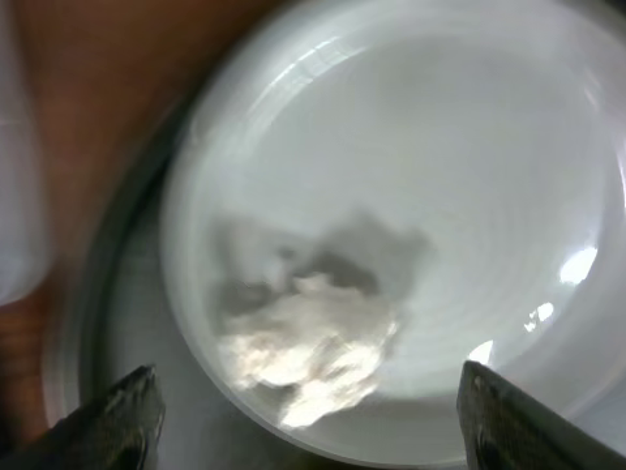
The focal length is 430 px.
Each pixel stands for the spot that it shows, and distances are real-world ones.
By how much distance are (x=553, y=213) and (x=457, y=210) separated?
4.0 centimetres

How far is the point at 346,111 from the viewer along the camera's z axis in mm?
161

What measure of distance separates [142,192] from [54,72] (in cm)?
5.7

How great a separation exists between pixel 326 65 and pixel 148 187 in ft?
0.263

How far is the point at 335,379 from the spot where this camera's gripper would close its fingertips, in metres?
0.100

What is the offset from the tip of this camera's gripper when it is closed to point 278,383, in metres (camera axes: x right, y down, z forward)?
(-0.014, 0.030, 0.088)

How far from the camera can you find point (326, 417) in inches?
7.39

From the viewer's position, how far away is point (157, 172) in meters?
0.160

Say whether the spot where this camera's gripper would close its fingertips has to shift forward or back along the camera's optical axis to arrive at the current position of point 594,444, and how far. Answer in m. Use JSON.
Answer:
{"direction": "back", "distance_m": 0.036}

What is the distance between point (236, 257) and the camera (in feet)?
0.577

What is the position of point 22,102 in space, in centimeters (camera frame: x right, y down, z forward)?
(-11.0, -5.0, 16.0)

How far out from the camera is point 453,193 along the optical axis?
0.174 metres

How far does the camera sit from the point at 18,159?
0.532 feet

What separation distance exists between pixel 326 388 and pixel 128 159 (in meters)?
0.129

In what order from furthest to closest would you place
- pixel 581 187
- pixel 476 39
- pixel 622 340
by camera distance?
pixel 622 340
pixel 581 187
pixel 476 39

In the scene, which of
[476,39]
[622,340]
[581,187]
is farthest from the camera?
[622,340]

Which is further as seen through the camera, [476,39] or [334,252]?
[334,252]

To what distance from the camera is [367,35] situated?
0.475 ft

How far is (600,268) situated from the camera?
18.0 centimetres

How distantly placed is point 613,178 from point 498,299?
67 mm

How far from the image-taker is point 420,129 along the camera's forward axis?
0.166 m

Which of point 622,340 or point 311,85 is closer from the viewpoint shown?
point 311,85

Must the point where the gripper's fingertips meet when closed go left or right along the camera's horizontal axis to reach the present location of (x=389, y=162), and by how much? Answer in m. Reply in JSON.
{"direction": "right", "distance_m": 0.031}

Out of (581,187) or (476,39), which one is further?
(581,187)

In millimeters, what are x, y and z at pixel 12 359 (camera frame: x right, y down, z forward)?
(-138, 57, 192)

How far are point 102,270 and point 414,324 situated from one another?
5.31 inches

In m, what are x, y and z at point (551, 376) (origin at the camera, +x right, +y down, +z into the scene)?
(0.108, 0.064, 0.190)
